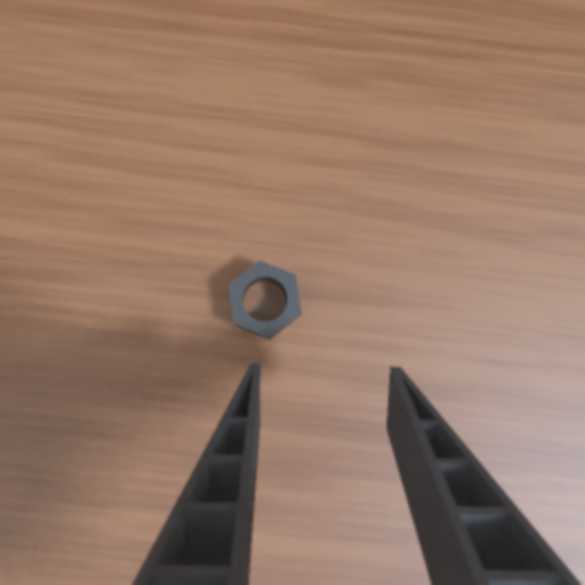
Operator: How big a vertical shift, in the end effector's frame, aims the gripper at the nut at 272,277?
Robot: Up 14 mm
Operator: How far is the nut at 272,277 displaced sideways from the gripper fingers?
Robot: Left 12 mm
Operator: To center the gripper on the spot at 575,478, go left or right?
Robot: Right
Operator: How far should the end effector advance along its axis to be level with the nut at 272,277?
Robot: 42 mm
